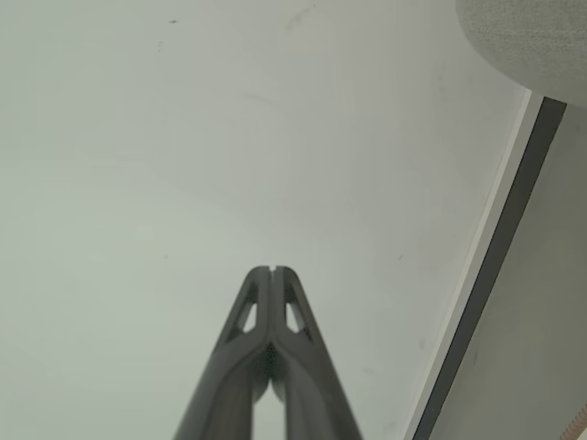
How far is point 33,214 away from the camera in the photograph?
2.059 feet

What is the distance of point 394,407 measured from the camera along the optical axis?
35.16 inches

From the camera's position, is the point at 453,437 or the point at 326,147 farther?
the point at 453,437

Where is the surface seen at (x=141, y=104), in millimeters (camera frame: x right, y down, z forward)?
(-219, -164, 584)

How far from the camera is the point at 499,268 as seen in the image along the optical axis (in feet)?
2.506

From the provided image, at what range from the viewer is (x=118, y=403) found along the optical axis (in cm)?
81.0

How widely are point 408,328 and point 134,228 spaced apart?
551mm

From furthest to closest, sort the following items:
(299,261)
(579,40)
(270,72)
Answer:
(299,261) → (270,72) → (579,40)

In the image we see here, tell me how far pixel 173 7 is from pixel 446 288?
64.6 centimetres

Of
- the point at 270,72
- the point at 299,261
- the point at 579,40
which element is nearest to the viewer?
the point at 579,40

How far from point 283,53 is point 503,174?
403mm

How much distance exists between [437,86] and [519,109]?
0.143m

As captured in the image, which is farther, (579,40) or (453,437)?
(453,437)

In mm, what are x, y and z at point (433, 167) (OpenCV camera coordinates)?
(223, -84, 671)

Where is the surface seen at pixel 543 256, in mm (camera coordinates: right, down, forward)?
(406, 60, 670)

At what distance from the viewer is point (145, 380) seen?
2.594ft

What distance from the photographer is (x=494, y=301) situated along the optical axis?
77.6 centimetres

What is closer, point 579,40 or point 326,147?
point 579,40

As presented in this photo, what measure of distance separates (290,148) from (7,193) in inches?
17.48

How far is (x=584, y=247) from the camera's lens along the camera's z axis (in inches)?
23.48

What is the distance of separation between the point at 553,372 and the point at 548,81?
51.1 cm

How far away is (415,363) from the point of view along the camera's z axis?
843mm

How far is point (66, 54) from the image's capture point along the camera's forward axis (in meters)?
0.547
